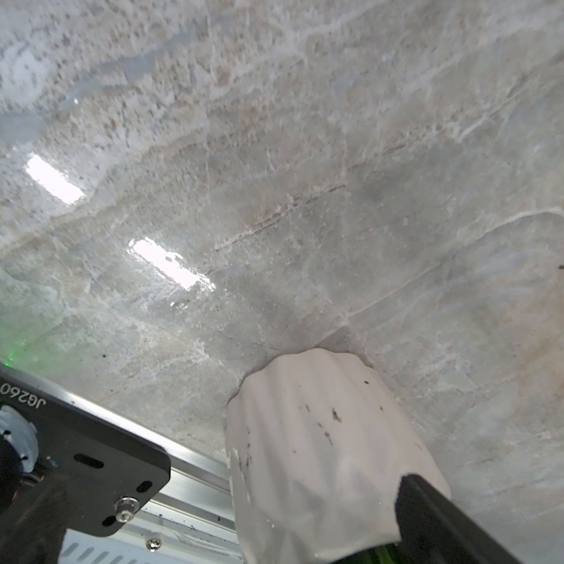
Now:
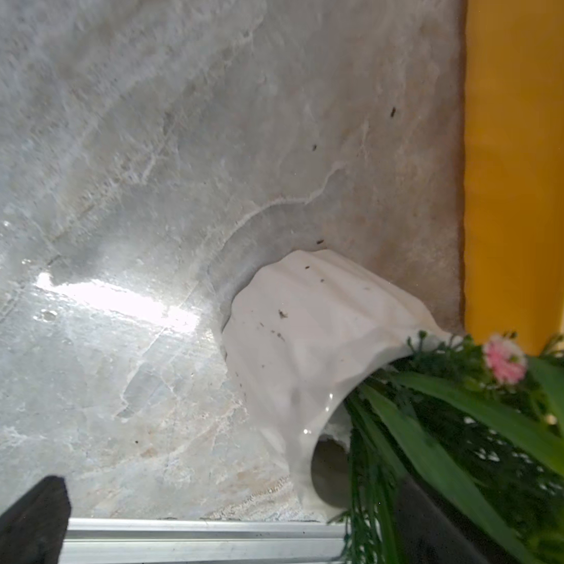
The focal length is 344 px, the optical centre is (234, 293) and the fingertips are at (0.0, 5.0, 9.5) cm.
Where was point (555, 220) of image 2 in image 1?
out of view
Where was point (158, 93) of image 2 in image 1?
[529, 49]
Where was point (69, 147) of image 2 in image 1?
[421, 74]
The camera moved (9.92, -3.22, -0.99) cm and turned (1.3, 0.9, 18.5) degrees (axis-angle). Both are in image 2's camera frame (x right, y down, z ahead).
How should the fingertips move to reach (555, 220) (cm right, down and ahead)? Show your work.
Match in image 1: out of view, so can't triangulate
Depth by eye ≈ 13.5 cm
Right of the camera ≈ 12.6 cm
Down from the camera ≈ -2.7 cm
From the fingertips = (right, down, depth) - fingertips = (12.6, -2.7, 13.5) - (0.0, 5.0, 9.5) = (12.6, -7.7, 4.0) cm
Between the fingers? no
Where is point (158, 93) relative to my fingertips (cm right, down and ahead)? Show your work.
Match in image 1: (529, 49)
Lens distortion: small
Without the rotation = (529, 49) rotated by (-1.3, -0.9, -18.5) degrees = (426, -14)
Disparity in x = 426 - 158 = 268 px
Pixels from centre = 426 - 234 = 192 px
Depth = (focal length × move right - pixels from centre × move ahead) / disparity = (344 × 9.92 - 192 × (-0.99)) / 268 = (3412.48 - (-190.08)) / 268 = 3602.56 / 268 = 13.4 cm
Right of the camera ≈ -3.0 cm
Down from the camera ≈ -7.3 cm
From the fingertips = (right, down, depth) - fingertips = (-3.0, -7.3, 13.4) - (0.0, 5.0, 9.5) = (-3.0, -12.3, 3.9) cm
Between the fingers? no
